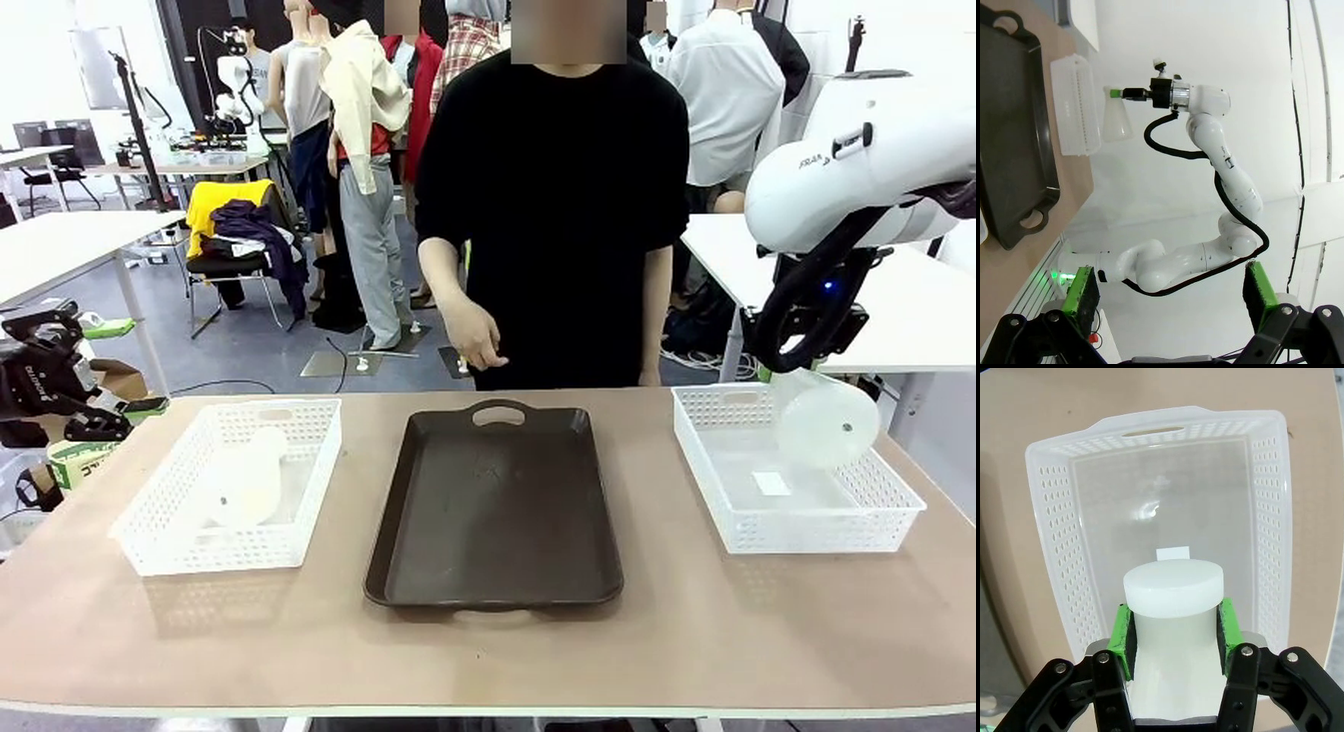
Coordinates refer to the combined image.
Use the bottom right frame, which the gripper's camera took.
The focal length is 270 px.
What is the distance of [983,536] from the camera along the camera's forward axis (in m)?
0.30

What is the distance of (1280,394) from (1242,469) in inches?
3.85

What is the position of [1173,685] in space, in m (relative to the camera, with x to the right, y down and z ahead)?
(0.006, 0.072, 0.135)

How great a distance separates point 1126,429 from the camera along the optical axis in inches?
7.76

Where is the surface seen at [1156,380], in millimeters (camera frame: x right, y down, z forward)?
(-7, -176, 247)

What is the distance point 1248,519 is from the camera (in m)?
0.28

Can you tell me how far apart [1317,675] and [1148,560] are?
230 mm

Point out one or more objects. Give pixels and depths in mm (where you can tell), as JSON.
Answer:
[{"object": "small white label", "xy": [1173, 553]}, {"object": "basket floor", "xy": [1157, 496], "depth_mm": 280}]

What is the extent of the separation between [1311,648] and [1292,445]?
0.892ft

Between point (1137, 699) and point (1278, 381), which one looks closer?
point (1137, 699)

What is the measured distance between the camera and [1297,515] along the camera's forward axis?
280mm

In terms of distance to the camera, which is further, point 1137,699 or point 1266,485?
point 1266,485

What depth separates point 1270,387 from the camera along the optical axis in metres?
0.24

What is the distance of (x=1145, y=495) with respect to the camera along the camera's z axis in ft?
0.92

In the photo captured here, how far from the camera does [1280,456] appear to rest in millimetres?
197

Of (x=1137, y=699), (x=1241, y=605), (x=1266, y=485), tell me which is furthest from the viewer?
(x=1241, y=605)

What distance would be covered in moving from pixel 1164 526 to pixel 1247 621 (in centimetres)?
15.3

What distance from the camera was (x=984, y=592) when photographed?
12.05 inches
